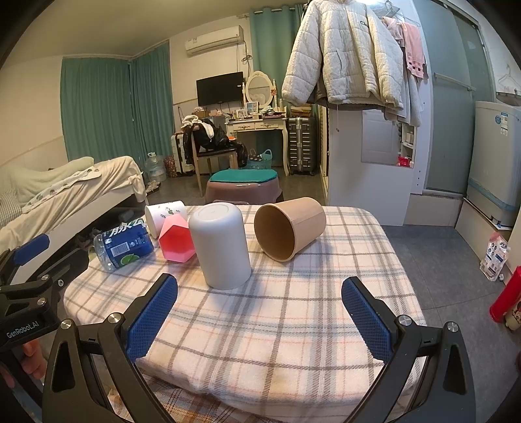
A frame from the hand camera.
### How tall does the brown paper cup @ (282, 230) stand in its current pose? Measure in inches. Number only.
3

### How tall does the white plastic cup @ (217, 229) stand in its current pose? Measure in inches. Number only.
4

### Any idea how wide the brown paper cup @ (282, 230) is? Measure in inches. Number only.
3

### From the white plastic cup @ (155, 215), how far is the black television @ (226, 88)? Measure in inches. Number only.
107

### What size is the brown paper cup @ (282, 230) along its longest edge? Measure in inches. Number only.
5

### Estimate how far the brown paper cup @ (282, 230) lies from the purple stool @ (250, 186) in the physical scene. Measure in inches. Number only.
19

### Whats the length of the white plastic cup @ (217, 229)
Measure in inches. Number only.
5

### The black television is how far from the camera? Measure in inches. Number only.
93

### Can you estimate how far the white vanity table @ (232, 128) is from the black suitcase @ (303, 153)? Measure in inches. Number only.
36

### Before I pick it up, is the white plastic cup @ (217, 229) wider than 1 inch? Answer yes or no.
Yes.

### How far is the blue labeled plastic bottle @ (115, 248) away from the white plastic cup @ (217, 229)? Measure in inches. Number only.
8

